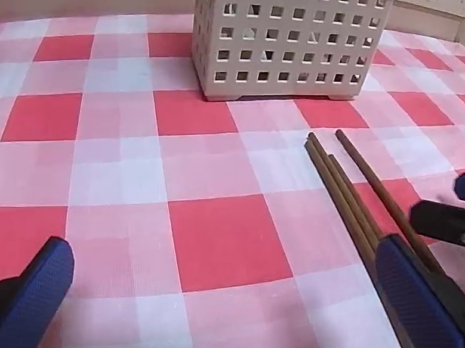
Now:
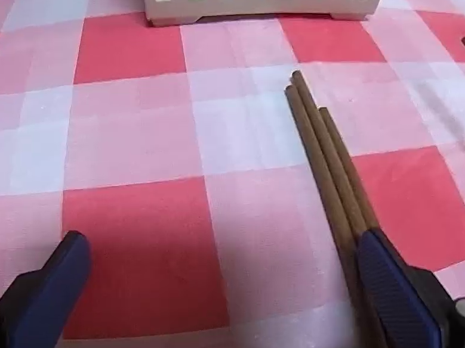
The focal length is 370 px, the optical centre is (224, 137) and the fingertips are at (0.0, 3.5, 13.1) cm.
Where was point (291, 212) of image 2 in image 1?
[319, 215]
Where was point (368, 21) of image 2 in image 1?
[354, 100]
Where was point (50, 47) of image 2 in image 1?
[131, 108]
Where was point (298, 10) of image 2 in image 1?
[307, 93]
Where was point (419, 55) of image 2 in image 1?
[391, 122]
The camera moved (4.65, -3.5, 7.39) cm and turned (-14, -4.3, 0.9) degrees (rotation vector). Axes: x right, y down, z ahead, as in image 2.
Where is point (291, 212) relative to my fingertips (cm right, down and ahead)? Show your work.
Match in image 1: (319, 215)
Lens distortion: small
Without the rotation = (319, 215) rotated by (14, 4.3, -0.9) degrees = (348, 122)
Parallax in y = 122 − 212 = -90 px
Pixels from centre = 122 − 137 = -15 px
Depth = (focal length × move down − pixels from centre × move ahead) / parallax = (370 × (-3.5) − (-15) × 7.39) / (-90) = (-1295 − (-110.85)) / (-90) = -1184.15 / (-90) = 13.2 cm
Right of the camera = (x − centre x) × depth / focal length = (291 − 224) × 13.2 / 370 = 2.4 cm
Down from the camera = (y − centre y) × depth / focal length = (212 − 137) × 13.2 / 370 = 2.7 cm
From the fingertips = (right, down, depth) − fingertips = (2.4, 2.7, 13.2) − (0.0, 3.5, 13.1) = (2.4, -0.8, 0.1) cm
Between the fingers? maybe
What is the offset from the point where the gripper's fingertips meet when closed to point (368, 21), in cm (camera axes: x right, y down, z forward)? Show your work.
Match in image 1: (354, 100)
Lens distortion: too large to triangulate
Depth ≈ 21.7 cm
Right of the camera ≈ 9.3 cm
Down from the camera ≈ -7.5 cm
From the fingertips = (right, down, depth) − fingertips = (9.3, -7.5, 21.7) − (0.0, 3.5, 13.1) = (9.3, -11.0, 8.6) cm
Between the fingers? no
